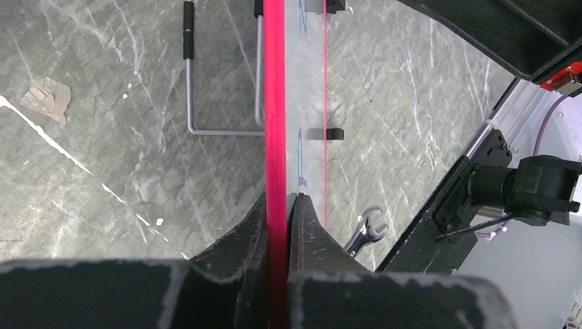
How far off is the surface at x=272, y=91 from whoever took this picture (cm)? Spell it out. Ten centimetres.
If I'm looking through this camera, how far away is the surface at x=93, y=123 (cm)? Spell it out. Thirty-one centimetres.
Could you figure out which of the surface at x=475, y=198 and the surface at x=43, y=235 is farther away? The surface at x=475, y=198.
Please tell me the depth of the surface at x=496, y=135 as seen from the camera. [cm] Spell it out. Fifty-six centimetres.
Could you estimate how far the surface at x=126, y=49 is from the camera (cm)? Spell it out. Thirty-two centimetres.
